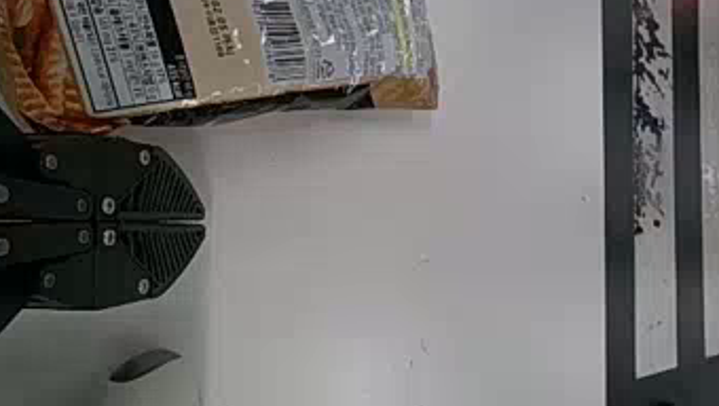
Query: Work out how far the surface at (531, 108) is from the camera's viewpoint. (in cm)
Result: 34.8 cm
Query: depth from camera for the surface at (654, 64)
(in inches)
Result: 86.4 in
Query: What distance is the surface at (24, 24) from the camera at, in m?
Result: 0.157 m
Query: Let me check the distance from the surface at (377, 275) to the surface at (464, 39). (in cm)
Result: 17.0 cm
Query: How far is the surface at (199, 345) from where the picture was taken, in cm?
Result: 19.7 cm
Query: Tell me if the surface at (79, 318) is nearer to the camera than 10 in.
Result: yes
